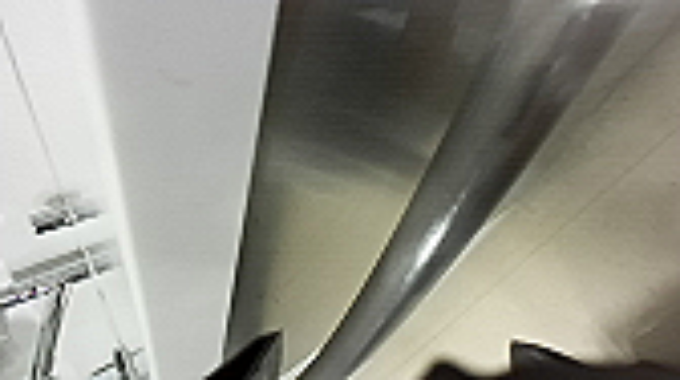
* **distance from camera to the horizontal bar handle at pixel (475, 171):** 5.0 in
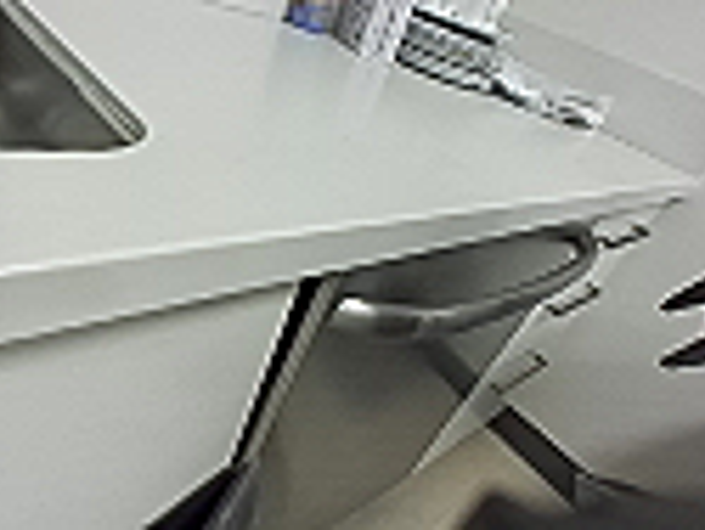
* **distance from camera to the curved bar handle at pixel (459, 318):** 19.4 in
